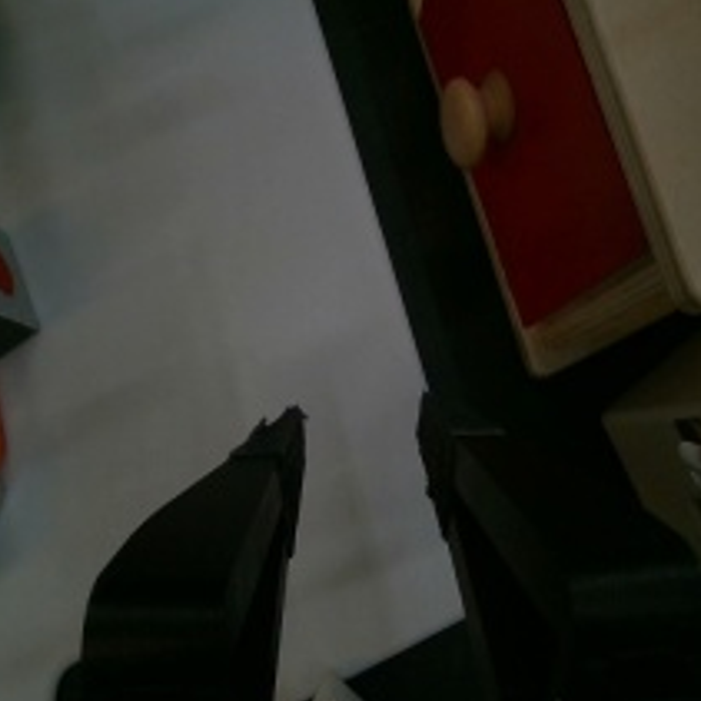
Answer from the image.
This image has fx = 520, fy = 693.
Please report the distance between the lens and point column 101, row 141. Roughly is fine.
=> about 0.22 metres
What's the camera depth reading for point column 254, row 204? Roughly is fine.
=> about 0.22 metres
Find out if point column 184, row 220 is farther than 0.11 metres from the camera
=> yep
